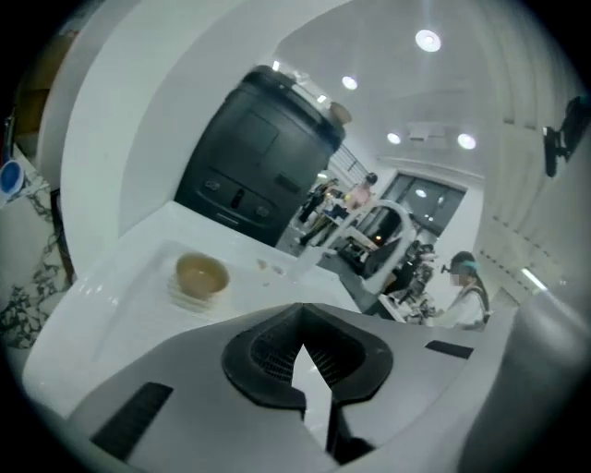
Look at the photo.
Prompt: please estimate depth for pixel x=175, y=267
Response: 0.7 ft.

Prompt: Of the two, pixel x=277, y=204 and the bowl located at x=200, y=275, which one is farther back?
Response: Pixel x=277, y=204.

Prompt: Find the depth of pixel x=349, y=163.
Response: 15.0 ft.

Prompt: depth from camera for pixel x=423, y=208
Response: 11.7 ft.

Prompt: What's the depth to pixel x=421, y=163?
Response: 11.1 ft.

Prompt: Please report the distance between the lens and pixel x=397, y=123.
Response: 9.5 ft.

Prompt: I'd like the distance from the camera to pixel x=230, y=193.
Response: 1.7 ft.

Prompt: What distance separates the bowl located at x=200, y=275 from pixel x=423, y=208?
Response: 17.7 ft.

